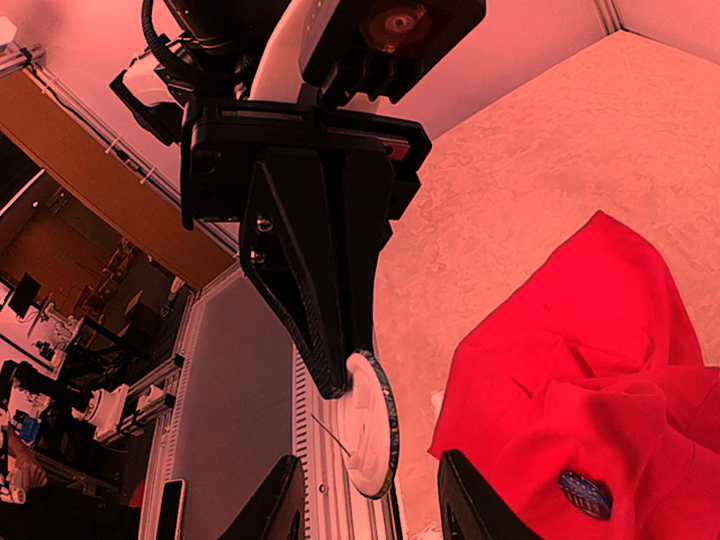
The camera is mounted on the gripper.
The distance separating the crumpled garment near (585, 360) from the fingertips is thirty centimetres.
